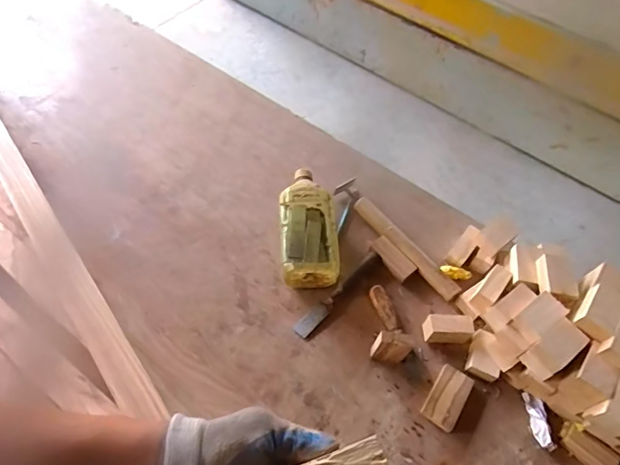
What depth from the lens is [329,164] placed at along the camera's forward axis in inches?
33.35

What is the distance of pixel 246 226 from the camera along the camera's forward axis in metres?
0.766

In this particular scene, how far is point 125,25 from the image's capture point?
1004 millimetres

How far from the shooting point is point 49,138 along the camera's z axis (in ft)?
2.760

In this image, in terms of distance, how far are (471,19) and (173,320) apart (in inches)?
62.95

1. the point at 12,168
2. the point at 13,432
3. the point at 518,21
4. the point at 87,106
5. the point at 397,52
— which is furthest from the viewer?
the point at 397,52

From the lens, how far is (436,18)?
66.70 inches

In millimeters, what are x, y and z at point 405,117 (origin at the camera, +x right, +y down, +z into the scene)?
(412, -497, 1903)

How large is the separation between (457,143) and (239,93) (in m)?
1.210

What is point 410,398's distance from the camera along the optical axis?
0.624 meters

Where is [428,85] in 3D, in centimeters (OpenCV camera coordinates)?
(52.5, -64.9, 194.3)

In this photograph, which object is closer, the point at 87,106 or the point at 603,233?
the point at 87,106

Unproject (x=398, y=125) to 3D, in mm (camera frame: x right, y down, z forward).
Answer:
(380, -458, 1882)

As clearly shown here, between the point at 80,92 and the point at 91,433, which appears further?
the point at 80,92

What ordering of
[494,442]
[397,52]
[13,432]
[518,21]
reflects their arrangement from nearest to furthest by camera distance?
[13,432], [494,442], [518,21], [397,52]

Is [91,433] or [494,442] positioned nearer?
[91,433]

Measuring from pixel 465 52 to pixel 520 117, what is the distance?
1.144 feet

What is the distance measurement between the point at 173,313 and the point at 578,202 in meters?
1.651

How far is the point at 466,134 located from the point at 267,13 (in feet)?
3.686

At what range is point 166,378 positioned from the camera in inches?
22.96

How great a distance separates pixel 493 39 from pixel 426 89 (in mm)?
353

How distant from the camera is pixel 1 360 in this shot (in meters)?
0.585

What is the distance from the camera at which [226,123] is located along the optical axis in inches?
34.96
